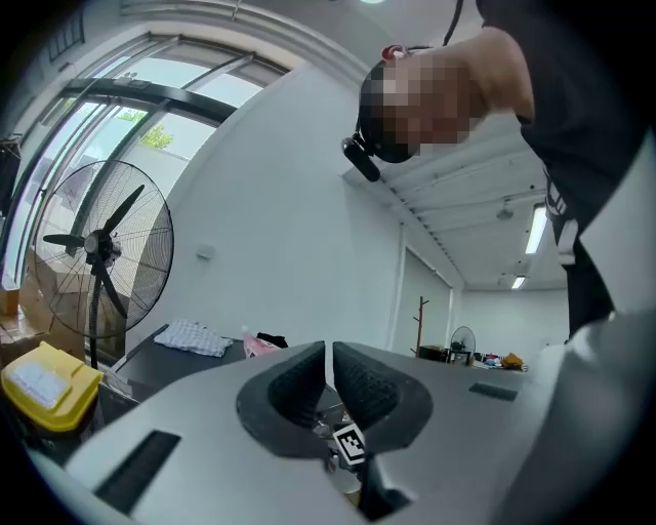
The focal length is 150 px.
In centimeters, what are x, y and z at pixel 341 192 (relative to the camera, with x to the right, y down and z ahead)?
(15.3, -78.5, 160.4)

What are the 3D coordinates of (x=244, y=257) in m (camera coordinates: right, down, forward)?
(-0.592, -0.040, 1.018)

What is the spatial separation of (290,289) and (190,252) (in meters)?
0.767

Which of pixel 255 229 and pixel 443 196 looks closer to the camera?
pixel 255 229

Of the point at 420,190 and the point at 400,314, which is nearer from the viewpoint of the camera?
the point at 420,190

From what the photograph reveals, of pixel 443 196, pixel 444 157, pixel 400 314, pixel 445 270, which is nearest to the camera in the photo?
pixel 444 157

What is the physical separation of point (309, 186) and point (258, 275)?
934 millimetres

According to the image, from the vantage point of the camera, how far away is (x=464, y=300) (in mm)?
4402

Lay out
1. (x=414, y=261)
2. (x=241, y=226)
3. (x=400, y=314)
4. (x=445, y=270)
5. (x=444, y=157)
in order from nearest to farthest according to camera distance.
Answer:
1. (x=241, y=226)
2. (x=444, y=157)
3. (x=400, y=314)
4. (x=414, y=261)
5. (x=445, y=270)

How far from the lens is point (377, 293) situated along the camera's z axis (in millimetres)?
1821

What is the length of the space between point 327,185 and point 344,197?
245 mm

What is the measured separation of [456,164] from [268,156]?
1994 mm

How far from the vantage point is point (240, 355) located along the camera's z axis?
1.748 feet

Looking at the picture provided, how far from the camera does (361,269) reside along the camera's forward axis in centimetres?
168.0

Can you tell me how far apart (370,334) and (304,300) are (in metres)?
0.985

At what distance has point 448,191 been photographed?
5.425 ft

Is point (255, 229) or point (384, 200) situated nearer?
point (255, 229)

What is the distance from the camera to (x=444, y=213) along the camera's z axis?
6.825ft

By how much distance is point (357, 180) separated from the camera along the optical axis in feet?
5.473

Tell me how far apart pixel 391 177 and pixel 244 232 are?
187.2 centimetres

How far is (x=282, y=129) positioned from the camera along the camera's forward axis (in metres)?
1.233

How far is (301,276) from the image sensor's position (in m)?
1.265

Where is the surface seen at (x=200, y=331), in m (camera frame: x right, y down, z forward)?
(-0.535, 0.287, 0.509)
